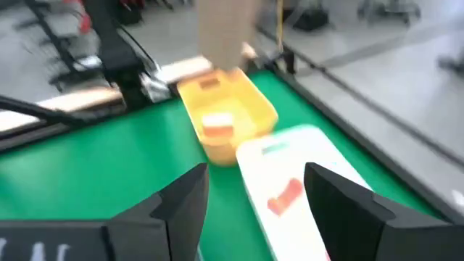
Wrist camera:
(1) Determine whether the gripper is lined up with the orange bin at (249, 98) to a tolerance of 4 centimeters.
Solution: no
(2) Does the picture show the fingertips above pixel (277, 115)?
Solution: no
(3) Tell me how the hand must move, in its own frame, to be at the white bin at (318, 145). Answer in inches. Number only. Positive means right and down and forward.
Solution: [4.7, 3.5, 9.2]
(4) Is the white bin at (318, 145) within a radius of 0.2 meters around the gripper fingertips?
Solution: no
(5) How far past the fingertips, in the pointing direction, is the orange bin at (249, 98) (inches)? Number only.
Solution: 14.7
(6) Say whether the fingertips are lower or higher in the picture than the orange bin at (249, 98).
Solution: lower
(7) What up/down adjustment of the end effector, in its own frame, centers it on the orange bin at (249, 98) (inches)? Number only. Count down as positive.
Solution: 1.9
